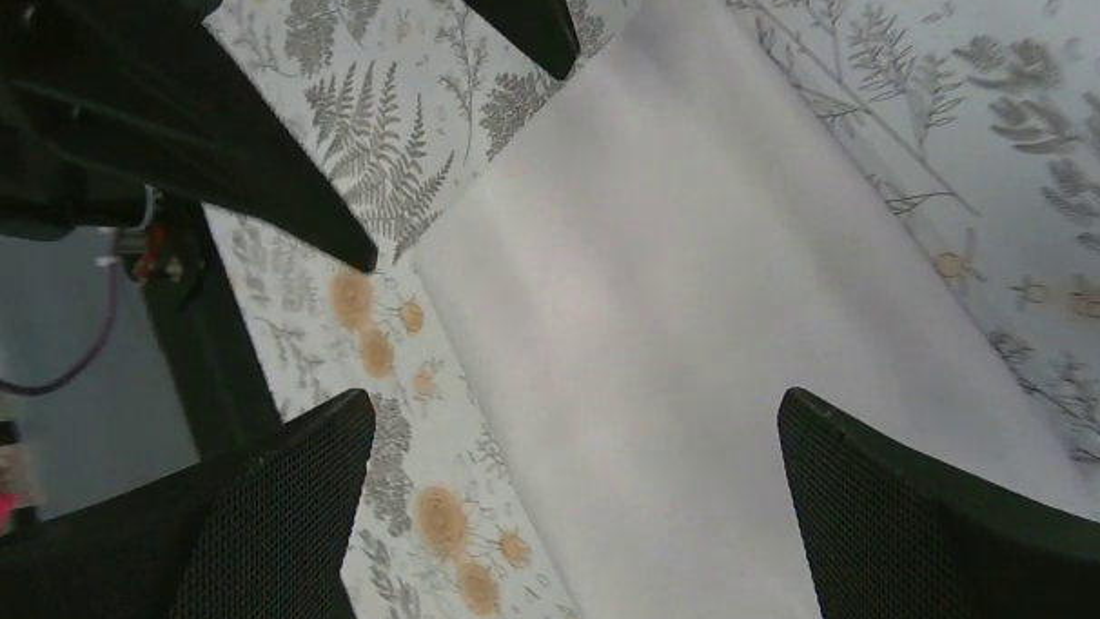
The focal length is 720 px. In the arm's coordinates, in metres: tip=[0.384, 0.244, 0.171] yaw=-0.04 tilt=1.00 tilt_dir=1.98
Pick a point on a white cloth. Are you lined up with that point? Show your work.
White cloth: pixel (672, 258)
Spot straight below the gripper: (801, 359)
Gap right in the image ≈ -0.052 m
Gap up in the image ≈ 0.040 m
Image right, in the arm's axes = (cos(yaw), sin(yaw)) = (cos(-0.04), sin(-0.04)) = (0.999, -0.040)
Image up, in the arm's axes = (-sin(yaw), cos(yaw)) = (0.040, 0.999)
Move = gap right * image right + gap up * image up = -0.052 * (0.999, -0.040) + 0.040 * (0.040, 0.999) = (-0.050, 0.042) m
New position = tip + move = (0.384, 0.244) + (-0.050, 0.042) = (0.334, 0.286) m
Distance to move = sqrt((-0.050)^2 + 0.042^2) = 0.065 m
Lined up (within 0.02 m)? 0.065 >= 0.02, so no
